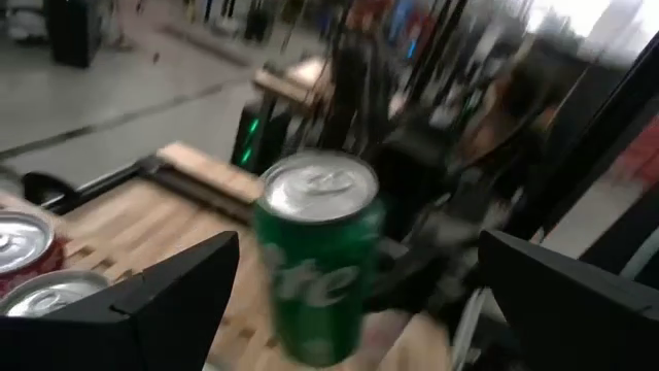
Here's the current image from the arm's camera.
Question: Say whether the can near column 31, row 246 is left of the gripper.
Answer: yes

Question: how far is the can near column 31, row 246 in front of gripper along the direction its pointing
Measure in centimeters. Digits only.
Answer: 7.6

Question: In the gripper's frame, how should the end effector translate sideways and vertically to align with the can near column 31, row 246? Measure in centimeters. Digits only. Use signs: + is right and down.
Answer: -19.0, 4.5

